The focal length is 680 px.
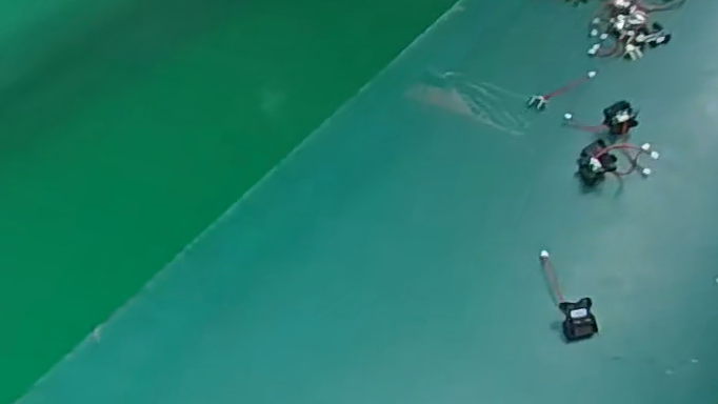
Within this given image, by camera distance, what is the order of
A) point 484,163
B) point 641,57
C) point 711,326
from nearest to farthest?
point 711,326 → point 484,163 → point 641,57

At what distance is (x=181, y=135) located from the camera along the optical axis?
0.86m

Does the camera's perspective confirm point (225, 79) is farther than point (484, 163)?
Yes

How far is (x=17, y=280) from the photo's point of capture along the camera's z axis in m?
0.84

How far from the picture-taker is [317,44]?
826mm

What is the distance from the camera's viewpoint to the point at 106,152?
849mm

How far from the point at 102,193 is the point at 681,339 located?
690 millimetres

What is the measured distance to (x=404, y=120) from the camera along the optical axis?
1.832 ft

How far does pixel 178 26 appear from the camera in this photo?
81.5 centimetres

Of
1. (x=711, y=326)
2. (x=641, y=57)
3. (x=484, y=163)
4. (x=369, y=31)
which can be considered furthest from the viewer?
(x=369, y=31)

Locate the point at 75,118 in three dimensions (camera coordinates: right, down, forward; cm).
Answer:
(-34.7, -10.2, 82.6)

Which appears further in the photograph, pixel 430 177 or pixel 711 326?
pixel 430 177

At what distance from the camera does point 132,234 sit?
0.87 metres

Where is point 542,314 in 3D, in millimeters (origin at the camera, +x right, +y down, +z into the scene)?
(122, 74, 448)

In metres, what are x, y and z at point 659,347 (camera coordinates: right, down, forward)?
(0.189, 0.092, 0.424)

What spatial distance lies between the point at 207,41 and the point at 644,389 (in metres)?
0.63

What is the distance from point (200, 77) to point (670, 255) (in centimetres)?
58.6

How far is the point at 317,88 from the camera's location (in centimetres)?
83.6

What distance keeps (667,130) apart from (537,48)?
0.434 feet

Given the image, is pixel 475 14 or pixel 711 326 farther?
pixel 475 14

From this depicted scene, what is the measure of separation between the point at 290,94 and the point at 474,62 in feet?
1.02

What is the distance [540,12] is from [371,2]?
0.816 ft

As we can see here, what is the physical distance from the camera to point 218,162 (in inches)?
34.05
